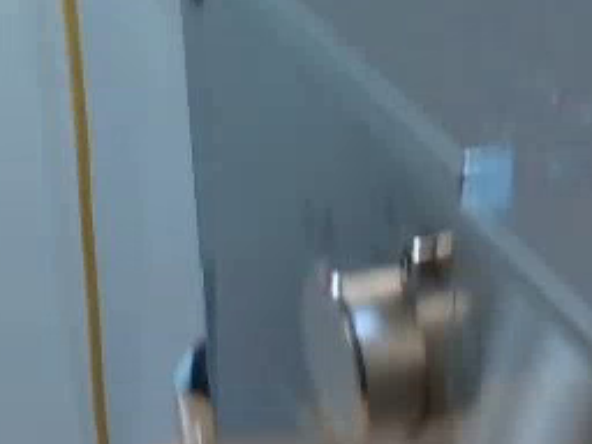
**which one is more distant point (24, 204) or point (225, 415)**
point (24, 204)

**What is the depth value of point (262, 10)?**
0.350 metres

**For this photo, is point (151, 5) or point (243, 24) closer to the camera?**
point (243, 24)

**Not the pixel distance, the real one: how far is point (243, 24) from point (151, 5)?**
0.751 metres

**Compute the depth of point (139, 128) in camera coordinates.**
1.134 metres

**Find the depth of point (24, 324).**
1.169 metres

